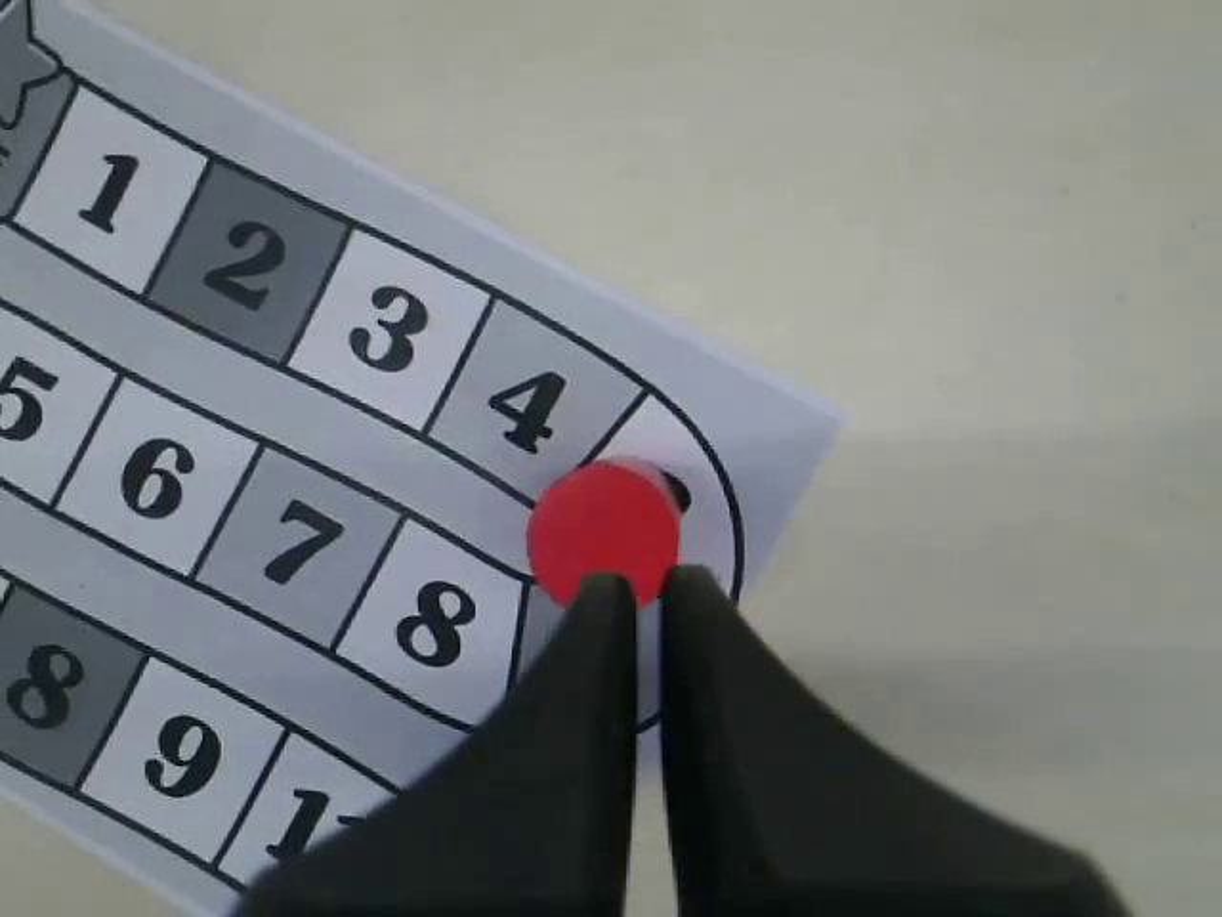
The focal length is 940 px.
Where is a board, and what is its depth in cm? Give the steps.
Location: (298, 392)
Opposite edges: (84, 841), (431, 195)
Apparent size = √((431 - 84)² + (841 - 195)²) = 733 px
Real size ≈ 20.9 cm
Depth = focal length × real size / apparent size = 940 × 20.9 / 733 = 26.8 cm
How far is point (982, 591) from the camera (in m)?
0.248
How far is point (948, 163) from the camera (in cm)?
25.0
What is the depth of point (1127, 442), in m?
0.245
